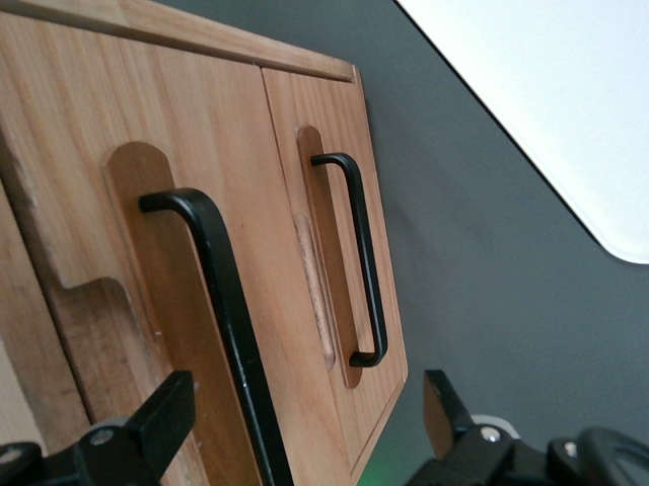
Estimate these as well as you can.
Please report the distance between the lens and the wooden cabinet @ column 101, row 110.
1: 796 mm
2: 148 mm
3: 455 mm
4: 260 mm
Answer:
2
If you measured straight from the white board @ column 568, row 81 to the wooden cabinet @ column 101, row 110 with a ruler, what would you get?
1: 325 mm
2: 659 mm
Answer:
1
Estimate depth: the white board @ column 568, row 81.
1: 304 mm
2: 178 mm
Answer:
1
